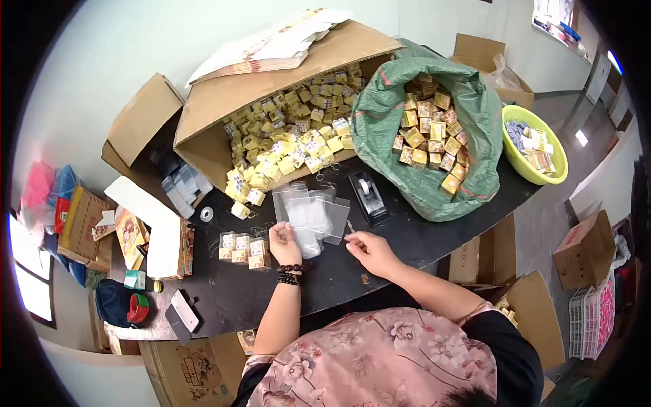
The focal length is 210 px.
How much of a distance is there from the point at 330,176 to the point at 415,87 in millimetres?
433

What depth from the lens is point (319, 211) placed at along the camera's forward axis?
554 mm

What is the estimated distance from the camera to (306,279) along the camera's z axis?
1.738ft

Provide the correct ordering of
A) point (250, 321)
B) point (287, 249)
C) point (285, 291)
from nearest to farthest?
point (285, 291) → point (287, 249) → point (250, 321)

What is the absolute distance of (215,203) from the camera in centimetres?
69.6

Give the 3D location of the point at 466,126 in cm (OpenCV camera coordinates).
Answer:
(36.8, -22.0, 44.2)

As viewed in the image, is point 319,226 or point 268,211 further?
point 268,211

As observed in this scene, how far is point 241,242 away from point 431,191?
0.584m

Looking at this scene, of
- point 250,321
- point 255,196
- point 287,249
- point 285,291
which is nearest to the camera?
point 285,291

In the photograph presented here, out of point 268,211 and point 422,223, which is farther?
point 268,211

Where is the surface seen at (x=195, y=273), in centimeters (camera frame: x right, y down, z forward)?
(-48.6, 23.5, 60.4)

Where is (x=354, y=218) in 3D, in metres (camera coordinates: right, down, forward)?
(0.068, 0.028, 0.582)

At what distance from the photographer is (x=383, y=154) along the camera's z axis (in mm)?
552

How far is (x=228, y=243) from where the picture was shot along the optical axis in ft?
1.911

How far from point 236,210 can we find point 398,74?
0.604m

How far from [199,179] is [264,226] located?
373 millimetres

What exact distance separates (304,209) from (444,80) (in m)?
0.549

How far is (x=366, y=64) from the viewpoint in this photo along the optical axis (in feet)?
2.225

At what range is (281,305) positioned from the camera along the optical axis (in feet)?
1.284

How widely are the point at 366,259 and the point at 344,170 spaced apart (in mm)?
330

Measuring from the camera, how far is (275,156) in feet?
2.141

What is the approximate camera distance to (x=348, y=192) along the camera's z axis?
1.985ft

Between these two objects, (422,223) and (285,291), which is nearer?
(285,291)
